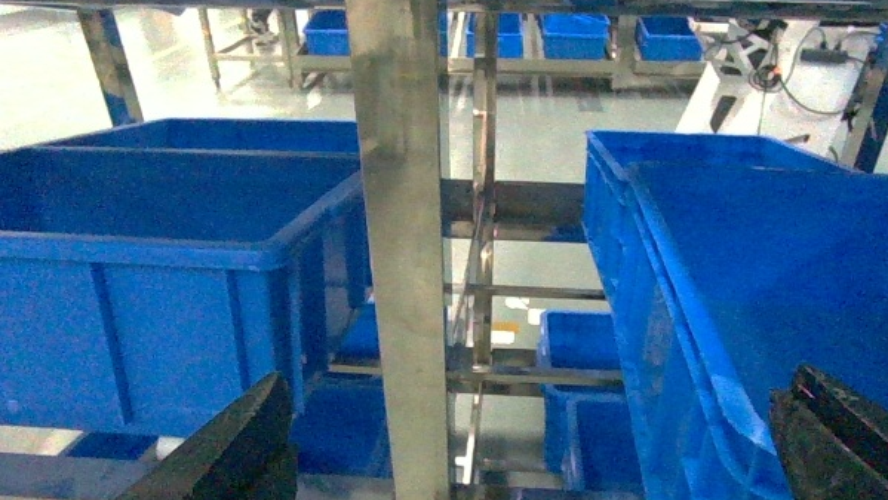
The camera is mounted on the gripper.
**Question:** How far must the jaws travel forward to reach the level of the blue box at 169,278? Measure in cm.
**Answer:** 28.5 centimeters

**Question:** I need to line up with the blue box at 169,278. How far sideways? Measure in cm.
**Answer:** 23.5 centimeters left

